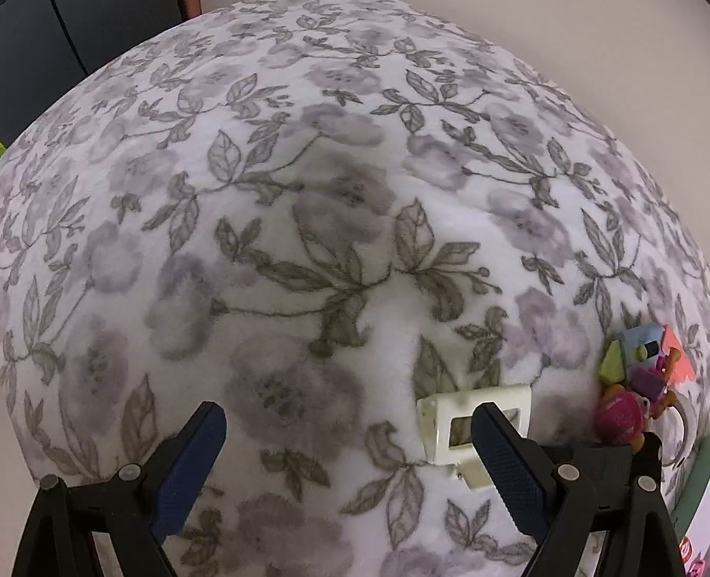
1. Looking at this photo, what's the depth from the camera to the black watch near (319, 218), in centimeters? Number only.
No black watch in this image.
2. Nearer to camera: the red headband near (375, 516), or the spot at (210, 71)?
Not in frame.
